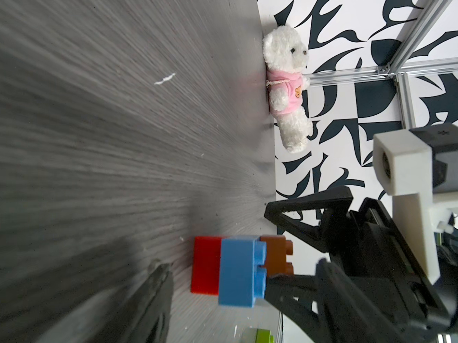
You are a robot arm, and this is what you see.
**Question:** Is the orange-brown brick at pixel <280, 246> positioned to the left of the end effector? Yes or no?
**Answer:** no

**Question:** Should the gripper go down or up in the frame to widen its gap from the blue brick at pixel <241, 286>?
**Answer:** up

